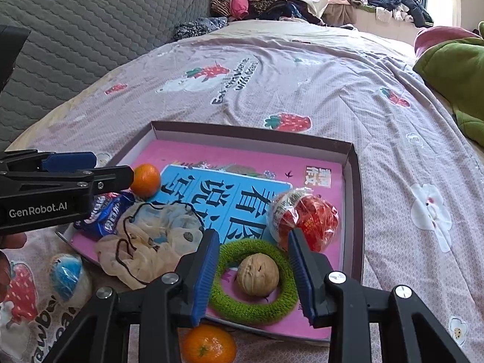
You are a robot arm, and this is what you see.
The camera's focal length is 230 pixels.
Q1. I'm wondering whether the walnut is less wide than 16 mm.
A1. No.

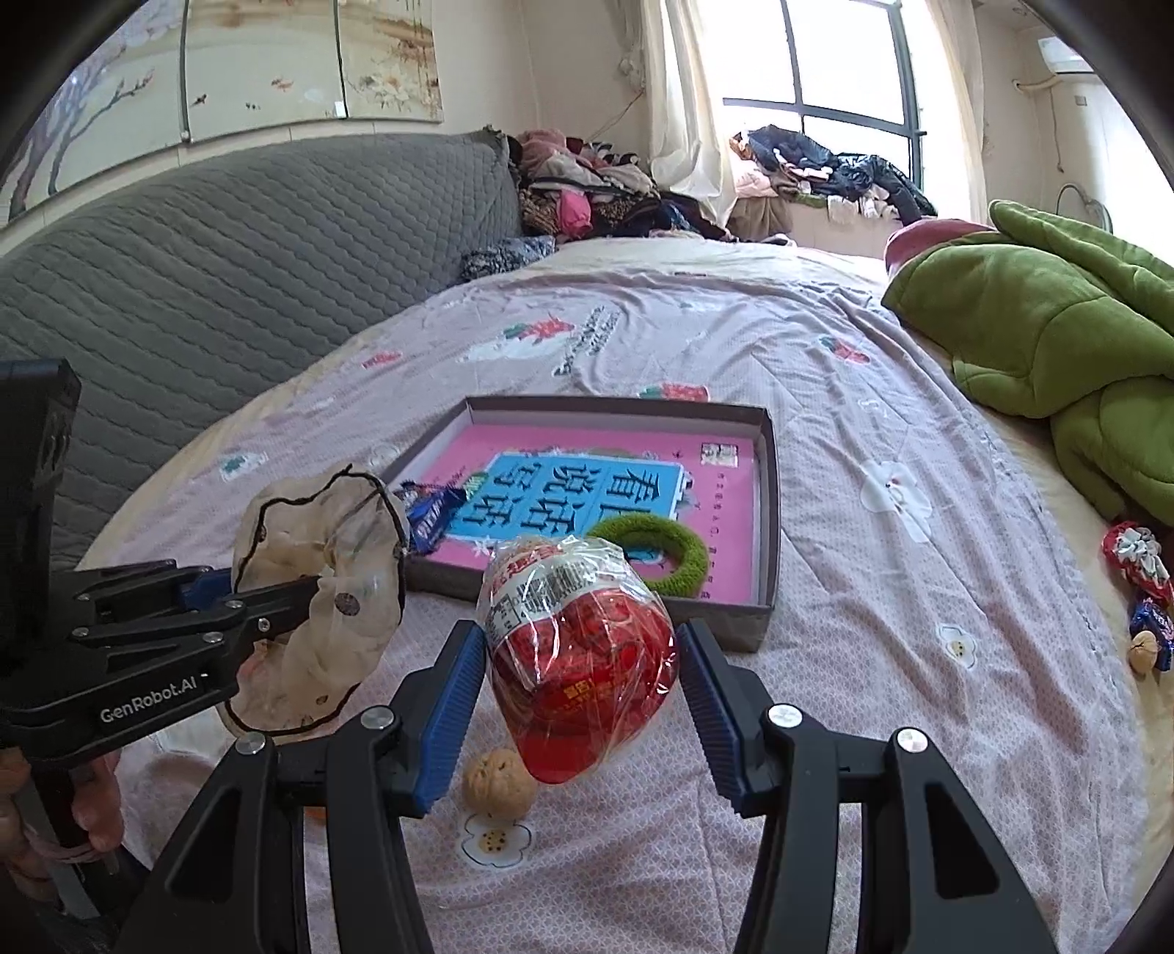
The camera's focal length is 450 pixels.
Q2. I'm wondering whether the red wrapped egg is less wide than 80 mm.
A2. Yes.

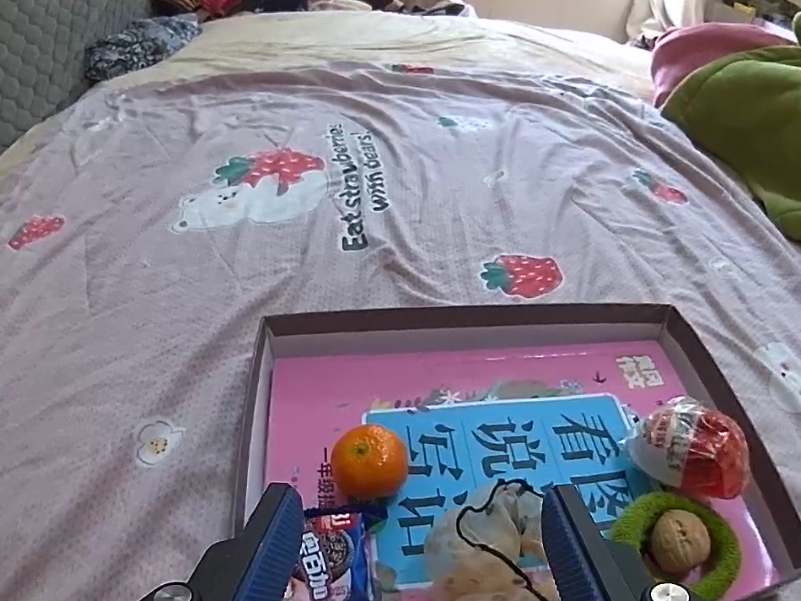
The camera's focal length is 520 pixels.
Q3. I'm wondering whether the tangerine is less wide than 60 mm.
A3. Yes.

